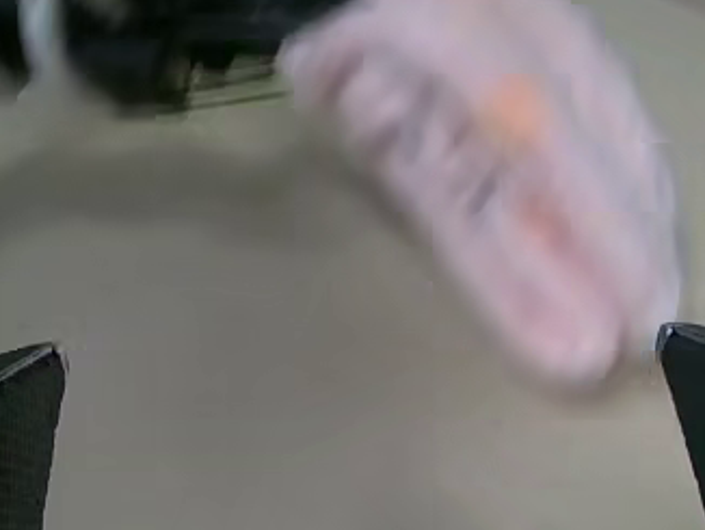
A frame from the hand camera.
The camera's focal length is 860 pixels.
Where along the depth axis is the towel at (511, 165), counting from the camera, in inches? Answer: 11 in.
Say the depth of pixel (543, 520). In inches, please. Answer: 10 in.
whats closer to the camera pixel (5, 20) or pixel (22, 472) Answer: Pixel (22, 472).
I'd like the distance from the camera to pixel (623, 128). In inches, please. Answer: 12 in.
